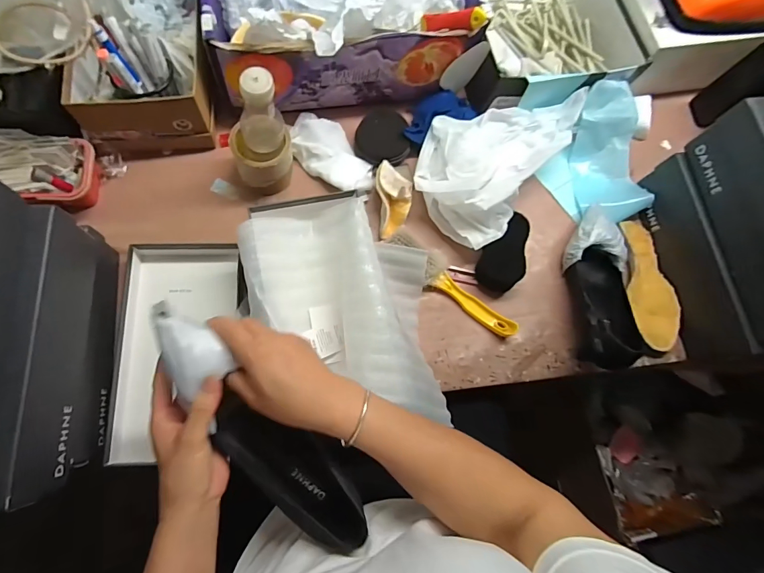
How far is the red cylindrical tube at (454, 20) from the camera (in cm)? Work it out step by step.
Endpoints: (420, 28), (488, 17)
Physical span ≈ 9.7 cm
Span in pixels = √((488 − 420)² + (28 − 17)²) = 69 px
Focal length ≈ 390 px
Depth = focal length × physical span / span in pixels = 390 × 9.7 / 69 = 54.8 cm
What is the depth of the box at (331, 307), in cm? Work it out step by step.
Endpoints: (252, 214), (450, 424)
Physical span ≈ 39.7 cm
Span in pixels = √((450 − 252)² + (424 − 214)²) = 289 px
Depth = focal length × physical span / span in pixels = 390 × 39.7 / 289 = 53.6 cm
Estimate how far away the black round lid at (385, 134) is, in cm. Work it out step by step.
Endpoints: (375, 108), (375, 167)
Physical span ≈ 9.7 cm
Span in pixels = 167 − 108 = 59 px
Depth = focal length × physical span / span in pixels = 390 × 9.7 / 59 = 64.1 cm
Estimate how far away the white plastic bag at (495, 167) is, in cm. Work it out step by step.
Endpoints: (586, 88), (467, 248)
Physical span ≈ 31.4 cm
Span in pixels = √((586 − 467)² + (248 − 88)²) = 199 px
Depth = focal length × physical span / span in pixels = 390 × 31.4 / 199 = 61.5 cm
